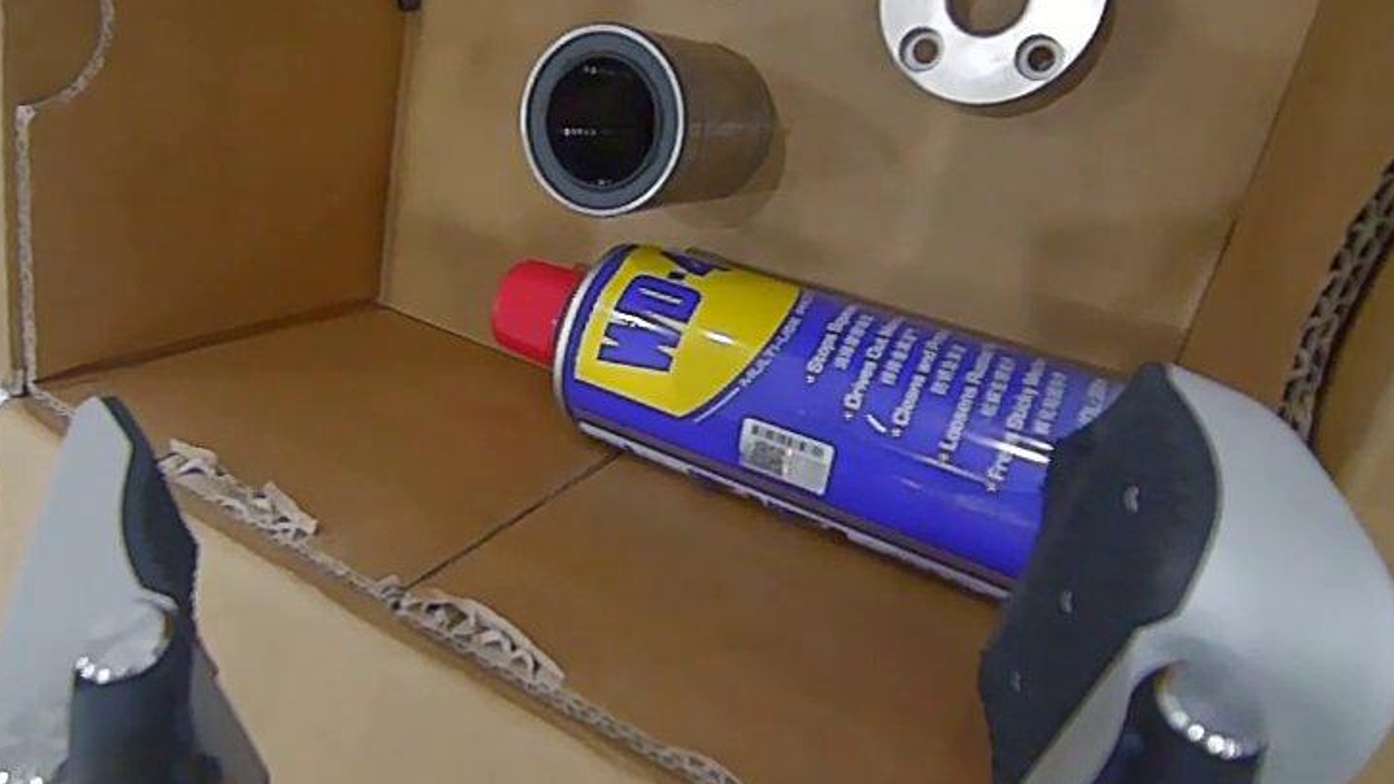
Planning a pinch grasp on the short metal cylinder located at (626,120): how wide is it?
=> 45 mm.
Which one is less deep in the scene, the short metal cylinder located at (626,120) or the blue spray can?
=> The blue spray can.
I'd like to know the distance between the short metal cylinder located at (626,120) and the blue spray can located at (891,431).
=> 123 mm.
